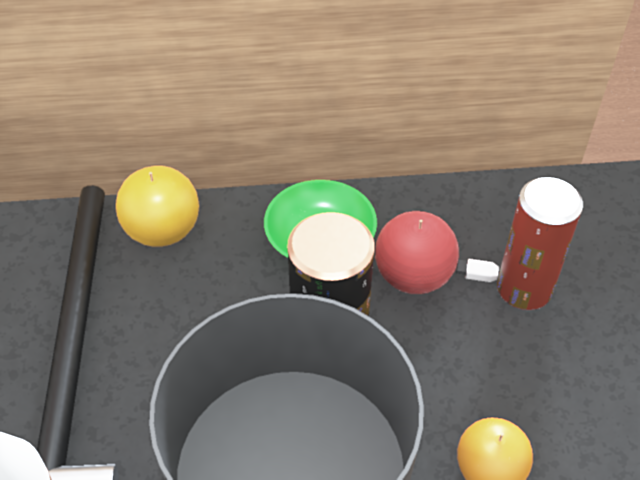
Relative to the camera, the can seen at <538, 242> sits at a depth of 75.7 centimeters.
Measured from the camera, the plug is 85.3 centimeters away.
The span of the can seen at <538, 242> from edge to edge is 5.2 centimeters.
